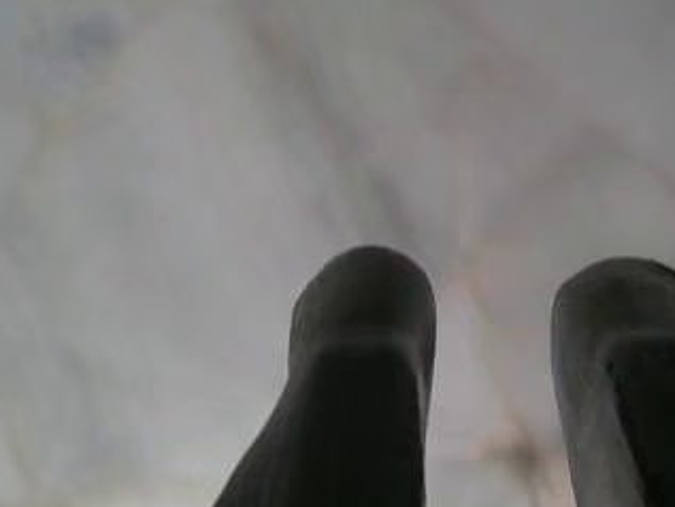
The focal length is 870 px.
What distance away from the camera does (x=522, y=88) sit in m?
0.599

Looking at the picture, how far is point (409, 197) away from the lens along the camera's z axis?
2.038 feet

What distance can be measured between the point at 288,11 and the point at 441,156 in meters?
0.149

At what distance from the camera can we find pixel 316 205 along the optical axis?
636 mm

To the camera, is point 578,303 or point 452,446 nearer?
point 578,303

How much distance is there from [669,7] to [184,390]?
1.451 ft

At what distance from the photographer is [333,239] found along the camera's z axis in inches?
24.99

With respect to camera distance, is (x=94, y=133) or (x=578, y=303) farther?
(x=94, y=133)

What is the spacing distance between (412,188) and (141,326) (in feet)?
0.746

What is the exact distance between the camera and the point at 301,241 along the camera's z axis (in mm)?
640

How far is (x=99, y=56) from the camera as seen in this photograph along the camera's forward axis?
2.162 ft

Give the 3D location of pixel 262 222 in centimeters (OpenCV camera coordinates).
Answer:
(-5.2, -2.2, 64.5)

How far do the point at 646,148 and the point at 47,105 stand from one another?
1.421 ft

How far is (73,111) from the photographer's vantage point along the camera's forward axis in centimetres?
66.7

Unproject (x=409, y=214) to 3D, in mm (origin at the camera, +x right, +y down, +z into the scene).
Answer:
(52, -28, 622)

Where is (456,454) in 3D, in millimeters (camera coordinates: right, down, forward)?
(87, 145, 629)

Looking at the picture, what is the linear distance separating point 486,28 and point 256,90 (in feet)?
0.554

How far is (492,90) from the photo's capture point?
23.75 inches

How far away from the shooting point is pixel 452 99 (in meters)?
0.609

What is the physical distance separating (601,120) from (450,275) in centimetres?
15.1
